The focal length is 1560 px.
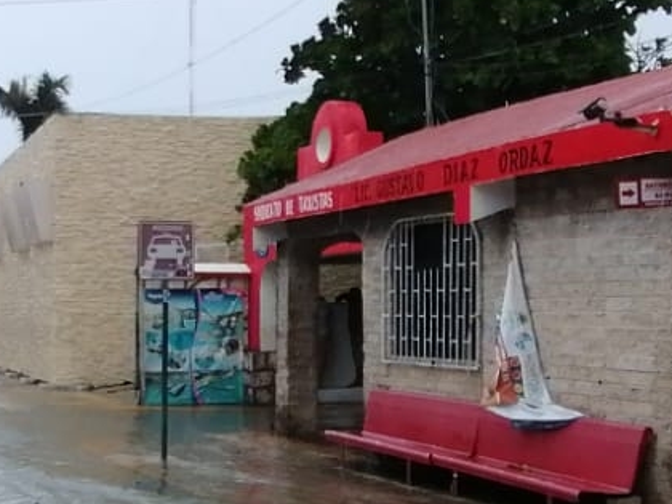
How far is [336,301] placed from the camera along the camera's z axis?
25.2 m

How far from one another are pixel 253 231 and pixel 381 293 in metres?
4.46

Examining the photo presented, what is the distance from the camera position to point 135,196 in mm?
31391

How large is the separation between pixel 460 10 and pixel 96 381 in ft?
32.7

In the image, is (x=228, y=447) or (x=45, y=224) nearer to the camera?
(x=228, y=447)

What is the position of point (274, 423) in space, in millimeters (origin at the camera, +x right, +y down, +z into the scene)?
(-868, 2378, 21694)

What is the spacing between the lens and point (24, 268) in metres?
34.8

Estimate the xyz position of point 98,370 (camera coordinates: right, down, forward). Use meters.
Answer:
(-4.70, 2.34, 30.56)

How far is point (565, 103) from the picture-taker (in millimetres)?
14955

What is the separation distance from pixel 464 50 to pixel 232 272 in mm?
5493

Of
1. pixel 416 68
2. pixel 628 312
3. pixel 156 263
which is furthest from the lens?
pixel 416 68

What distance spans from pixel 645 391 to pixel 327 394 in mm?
11934

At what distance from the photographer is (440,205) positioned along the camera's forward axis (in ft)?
52.1

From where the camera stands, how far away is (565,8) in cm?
2791

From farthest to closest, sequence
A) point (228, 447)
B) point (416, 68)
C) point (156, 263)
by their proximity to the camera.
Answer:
point (416, 68) → point (228, 447) → point (156, 263)

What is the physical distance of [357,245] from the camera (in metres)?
23.2

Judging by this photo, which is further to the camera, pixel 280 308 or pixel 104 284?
pixel 104 284

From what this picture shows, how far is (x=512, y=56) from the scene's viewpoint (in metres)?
27.3

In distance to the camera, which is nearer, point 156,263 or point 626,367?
point 626,367

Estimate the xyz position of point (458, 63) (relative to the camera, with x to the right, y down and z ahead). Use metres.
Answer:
(2.02, -3.20, 27.51)

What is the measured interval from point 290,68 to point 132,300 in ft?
17.6

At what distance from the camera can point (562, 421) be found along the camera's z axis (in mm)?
12905

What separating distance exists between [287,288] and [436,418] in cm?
558
